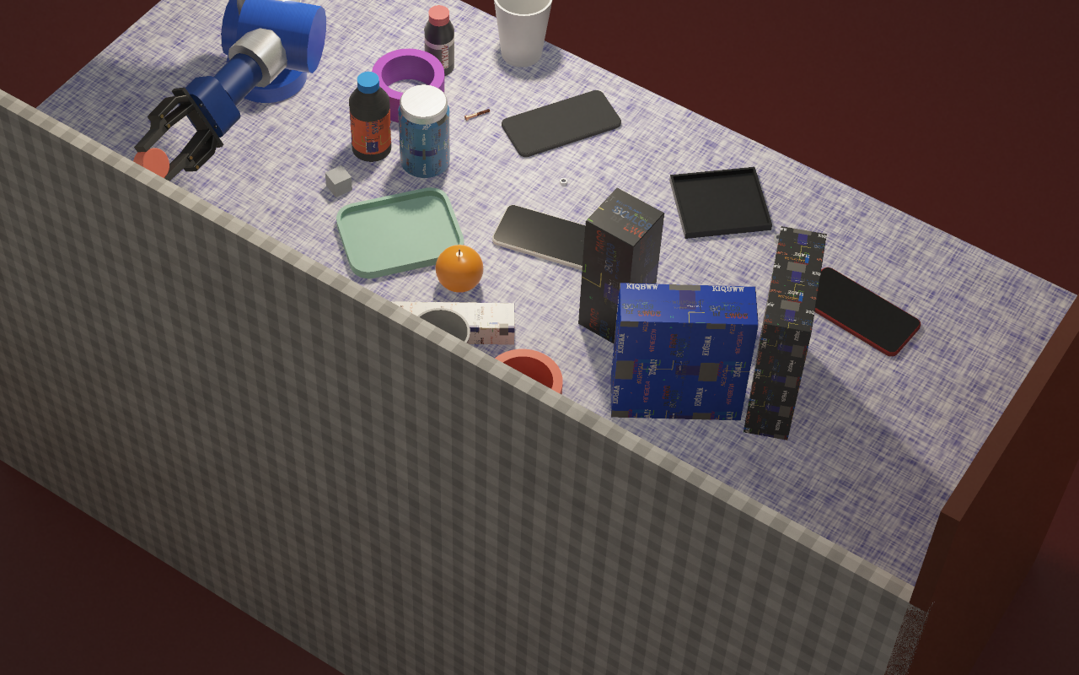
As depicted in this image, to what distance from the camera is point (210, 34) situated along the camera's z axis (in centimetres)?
293.1

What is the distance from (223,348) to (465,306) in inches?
12.65

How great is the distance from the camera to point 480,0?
153.63 inches

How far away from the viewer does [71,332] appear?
2708mm

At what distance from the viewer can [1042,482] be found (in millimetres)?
2508

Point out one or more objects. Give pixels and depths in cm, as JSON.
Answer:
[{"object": "bottle", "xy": [370, 119], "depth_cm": 271.5}, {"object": "cube", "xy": [338, 180], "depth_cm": 272.2}]

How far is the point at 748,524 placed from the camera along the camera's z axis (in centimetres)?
206.1

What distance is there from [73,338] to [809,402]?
1006 millimetres

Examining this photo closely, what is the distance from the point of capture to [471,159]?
279.1 centimetres

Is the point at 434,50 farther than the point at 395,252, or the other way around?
the point at 434,50

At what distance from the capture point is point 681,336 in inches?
93.98

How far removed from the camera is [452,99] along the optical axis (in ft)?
9.392

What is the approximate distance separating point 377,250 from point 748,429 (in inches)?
22.30

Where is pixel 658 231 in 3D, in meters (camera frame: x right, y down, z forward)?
(0.150, -0.133, 2.479)

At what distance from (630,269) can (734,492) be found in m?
0.475

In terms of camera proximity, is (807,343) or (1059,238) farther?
(1059,238)

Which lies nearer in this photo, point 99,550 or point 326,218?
point 326,218

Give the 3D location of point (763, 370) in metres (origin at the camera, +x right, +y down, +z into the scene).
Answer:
(0.273, 0.041, 2.407)
